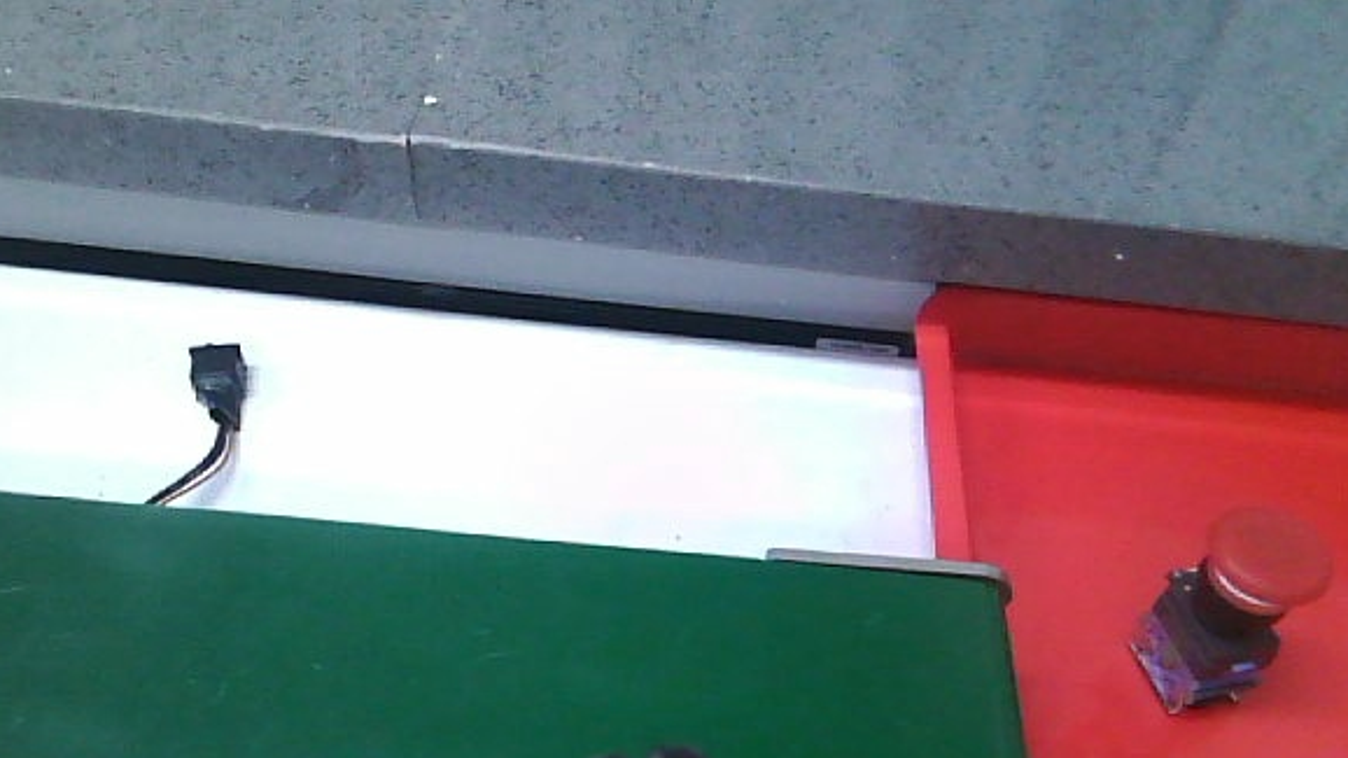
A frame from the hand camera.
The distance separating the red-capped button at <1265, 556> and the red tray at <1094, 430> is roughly 144 millimeters.
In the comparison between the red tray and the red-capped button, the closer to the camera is the red-capped button.
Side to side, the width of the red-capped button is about 37 millimeters.
